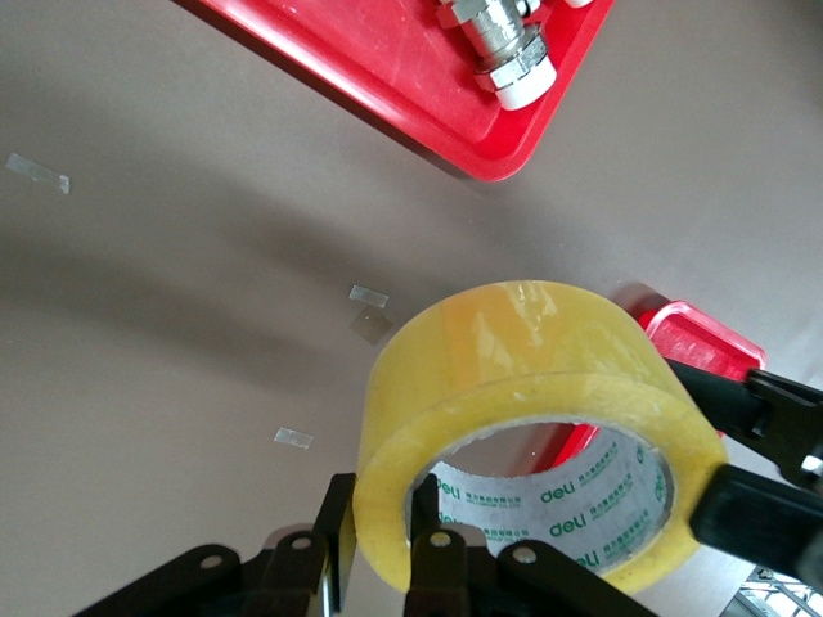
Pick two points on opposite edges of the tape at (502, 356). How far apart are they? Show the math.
Physical span ≈ 9.6 cm
Opposite edges: (363, 433), (717, 439)
Span in pixels = sqrt((717 - 363)^2 + (439 - 433)^2) = 354 px
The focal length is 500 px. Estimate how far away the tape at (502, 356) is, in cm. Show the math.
Depth = focal length * physical span / span in pixels = 500 * 9.6 / 354 = 13.6 cm
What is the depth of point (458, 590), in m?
0.09
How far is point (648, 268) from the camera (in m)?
0.51
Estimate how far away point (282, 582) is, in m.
0.10
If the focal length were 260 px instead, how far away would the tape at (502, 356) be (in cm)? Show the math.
Depth = focal length * physical span / span in pixels = 260 * 9.6 / 354 = 7.1 cm
